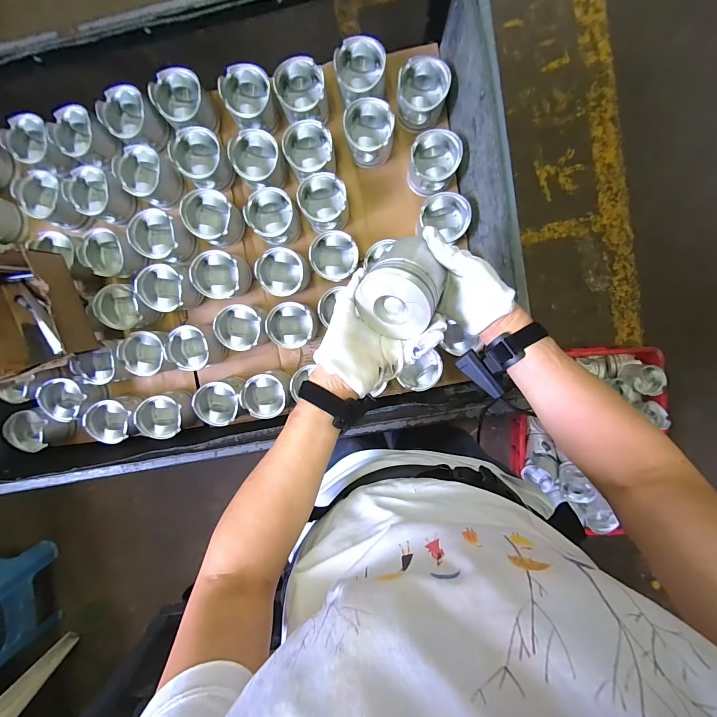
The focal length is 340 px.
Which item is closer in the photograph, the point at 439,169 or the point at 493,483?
the point at 493,483

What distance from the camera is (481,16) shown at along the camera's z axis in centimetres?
51.6

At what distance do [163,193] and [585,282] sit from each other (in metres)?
1.288

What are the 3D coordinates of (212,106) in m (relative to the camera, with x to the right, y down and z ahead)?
(-0.290, -0.501, 0.674)

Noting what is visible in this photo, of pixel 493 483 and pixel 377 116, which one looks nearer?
pixel 493 483

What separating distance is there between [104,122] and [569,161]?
130.9cm

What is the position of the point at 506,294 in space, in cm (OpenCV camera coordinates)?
(16.9, -7.3, 38.9)

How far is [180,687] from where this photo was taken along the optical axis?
21.3 cm

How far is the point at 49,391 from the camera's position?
0.707m

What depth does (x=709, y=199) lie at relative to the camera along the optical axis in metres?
1.214

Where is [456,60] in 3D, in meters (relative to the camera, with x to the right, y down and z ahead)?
(0.175, -0.535, 0.608)

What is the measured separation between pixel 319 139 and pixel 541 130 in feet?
2.932

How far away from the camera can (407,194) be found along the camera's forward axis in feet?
2.382

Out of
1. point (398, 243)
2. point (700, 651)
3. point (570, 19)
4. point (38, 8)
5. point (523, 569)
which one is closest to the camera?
point (700, 651)

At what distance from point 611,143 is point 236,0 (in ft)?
3.971

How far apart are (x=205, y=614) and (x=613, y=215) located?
4.924 ft

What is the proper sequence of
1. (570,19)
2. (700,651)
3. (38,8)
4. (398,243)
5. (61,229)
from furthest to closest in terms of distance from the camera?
(38,8) > (570,19) > (61,229) > (398,243) > (700,651)

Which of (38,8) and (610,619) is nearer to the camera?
(610,619)

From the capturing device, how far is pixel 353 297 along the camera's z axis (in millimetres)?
403

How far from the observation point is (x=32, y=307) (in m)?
0.658

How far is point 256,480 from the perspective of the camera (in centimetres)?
33.5

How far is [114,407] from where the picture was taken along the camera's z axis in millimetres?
716

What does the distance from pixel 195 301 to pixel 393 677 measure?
719mm
